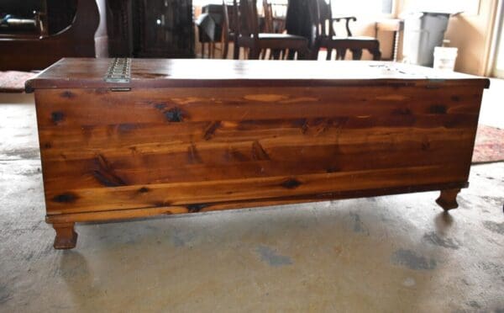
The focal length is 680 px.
If you measured the chest lid with a tape, what would you get along its longest side, in feet? Number only.
Answer:
4.4
